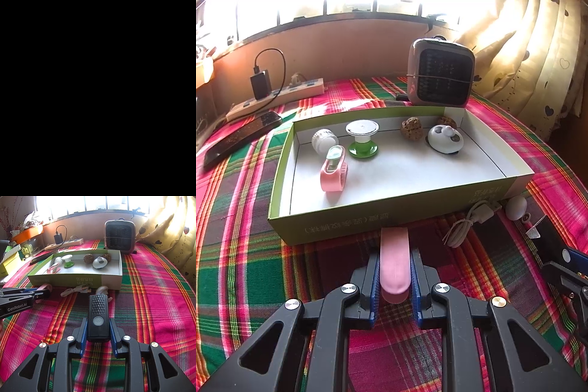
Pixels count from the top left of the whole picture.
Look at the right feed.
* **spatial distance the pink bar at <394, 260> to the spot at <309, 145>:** 17.9 centimeters
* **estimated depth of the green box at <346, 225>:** 12.2 centimeters
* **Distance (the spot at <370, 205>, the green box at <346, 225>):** 2.4 centimeters
